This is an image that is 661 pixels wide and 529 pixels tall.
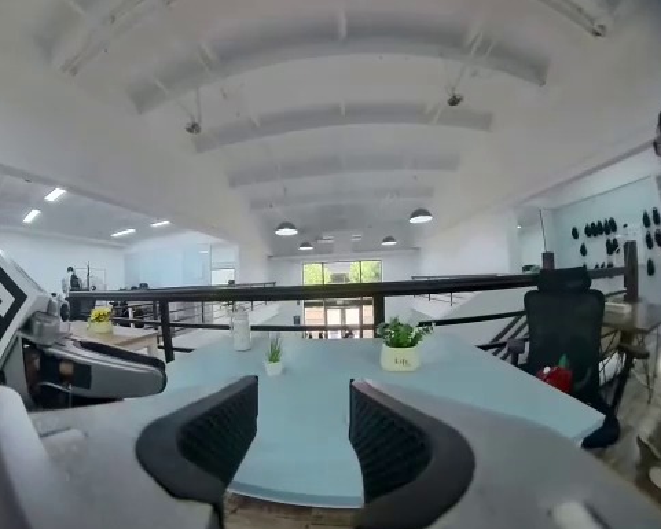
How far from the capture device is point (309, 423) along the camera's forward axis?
0.362 metres

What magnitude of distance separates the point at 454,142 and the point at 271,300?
15.483 ft

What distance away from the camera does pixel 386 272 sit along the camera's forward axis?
659.2 cm

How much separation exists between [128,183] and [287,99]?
273.5cm

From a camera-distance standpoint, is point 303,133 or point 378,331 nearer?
point 378,331

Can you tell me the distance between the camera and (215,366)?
624mm

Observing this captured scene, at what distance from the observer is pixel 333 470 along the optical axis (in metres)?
0.242

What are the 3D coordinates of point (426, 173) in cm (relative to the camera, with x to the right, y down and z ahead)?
(233.7, -217.5, 471.1)

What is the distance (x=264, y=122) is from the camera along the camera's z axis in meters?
3.192

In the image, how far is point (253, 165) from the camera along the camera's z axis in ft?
13.856

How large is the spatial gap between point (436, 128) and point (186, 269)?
6.907 meters

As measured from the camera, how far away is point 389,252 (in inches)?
271.48

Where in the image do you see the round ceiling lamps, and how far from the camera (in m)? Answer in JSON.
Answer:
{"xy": [286, 230], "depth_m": 4.704}

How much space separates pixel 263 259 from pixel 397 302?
4505 mm

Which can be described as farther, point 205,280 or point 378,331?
point 205,280

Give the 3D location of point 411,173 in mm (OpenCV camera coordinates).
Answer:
(1964, -2164, 4746)

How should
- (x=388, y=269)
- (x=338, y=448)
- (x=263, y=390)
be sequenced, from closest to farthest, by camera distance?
(x=338, y=448) < (x=263, y=390) < (x=388, y=269)

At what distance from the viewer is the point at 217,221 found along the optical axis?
177.47 inches
